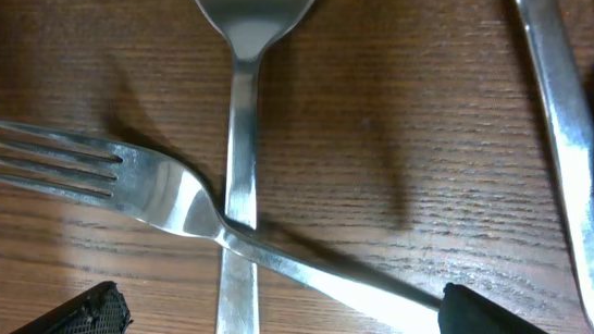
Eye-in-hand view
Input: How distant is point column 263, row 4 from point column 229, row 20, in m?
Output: 0.011
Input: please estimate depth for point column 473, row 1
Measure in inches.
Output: 3.8
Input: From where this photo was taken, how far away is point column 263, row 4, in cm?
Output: 10.0
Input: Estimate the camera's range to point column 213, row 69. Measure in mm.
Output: 108
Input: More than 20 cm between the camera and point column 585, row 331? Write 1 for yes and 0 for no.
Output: 0
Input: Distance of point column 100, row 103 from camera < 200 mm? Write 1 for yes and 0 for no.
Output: 1
